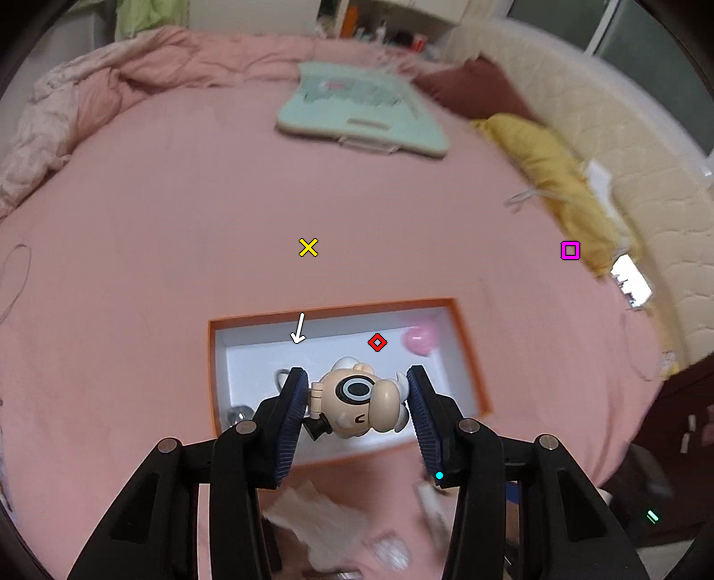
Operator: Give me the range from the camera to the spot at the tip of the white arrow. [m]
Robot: Around 0.292 meters
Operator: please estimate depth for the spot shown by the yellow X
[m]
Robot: Around 0.358 meters
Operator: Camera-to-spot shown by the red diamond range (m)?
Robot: Around 0.313 meters
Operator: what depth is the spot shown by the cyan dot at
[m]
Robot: Around 0.061 meters
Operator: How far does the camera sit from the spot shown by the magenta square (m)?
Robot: Around 0.517 meters
